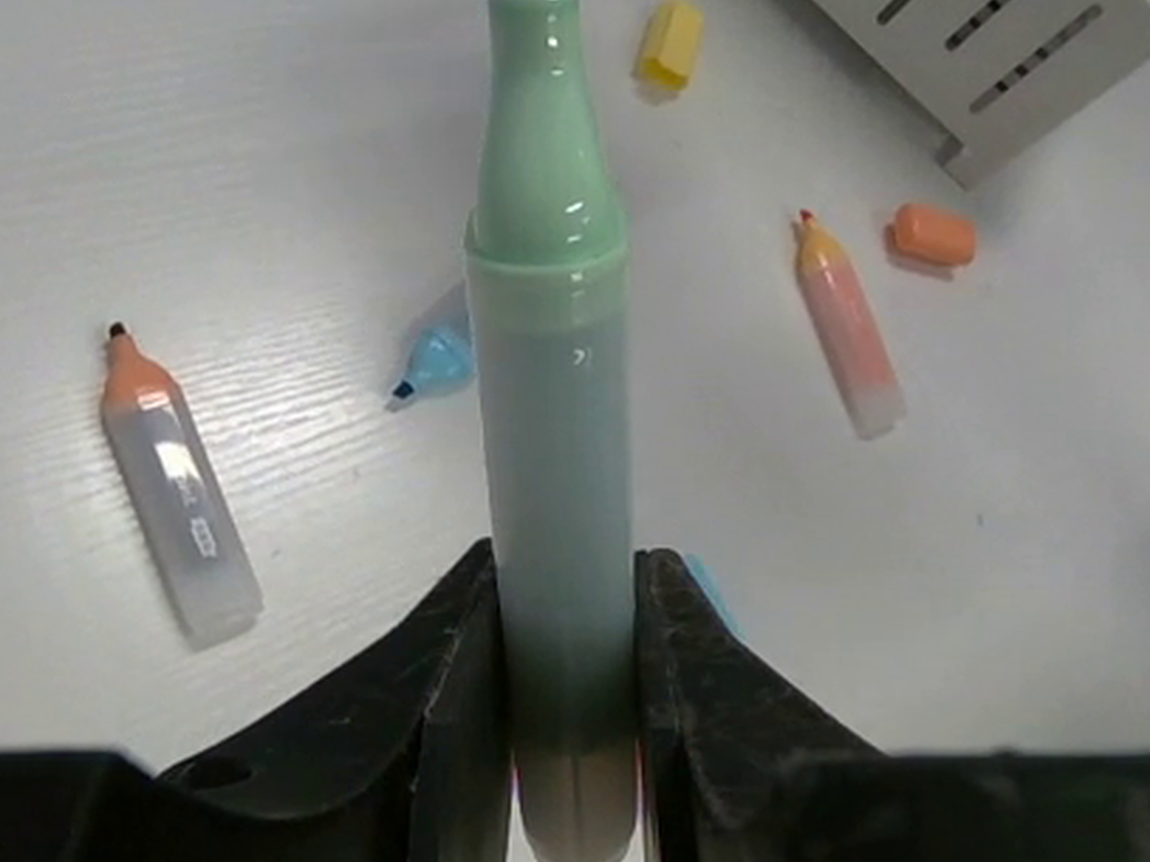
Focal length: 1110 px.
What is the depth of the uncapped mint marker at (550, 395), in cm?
9.8
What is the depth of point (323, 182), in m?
0.400
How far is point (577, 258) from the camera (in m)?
0.090
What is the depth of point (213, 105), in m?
0.390
